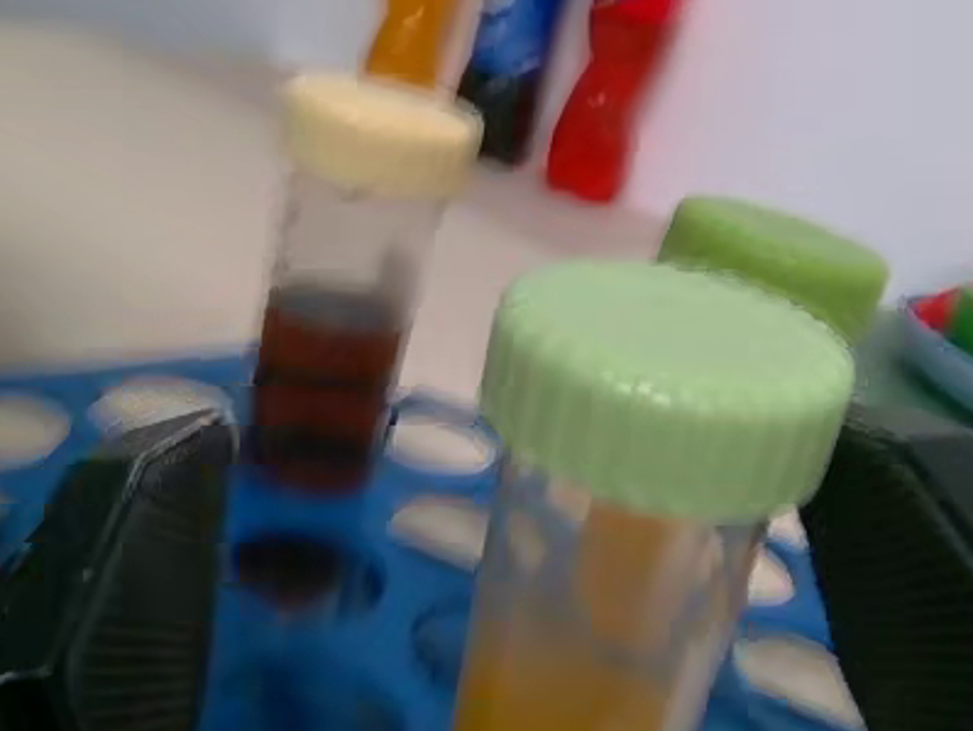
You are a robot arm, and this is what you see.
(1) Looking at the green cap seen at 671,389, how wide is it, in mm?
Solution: 31mm.
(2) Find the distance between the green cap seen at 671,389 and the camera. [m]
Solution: 0.078m.
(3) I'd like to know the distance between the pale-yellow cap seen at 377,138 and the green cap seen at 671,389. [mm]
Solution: 87mm.
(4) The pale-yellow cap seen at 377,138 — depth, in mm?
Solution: 150mm.
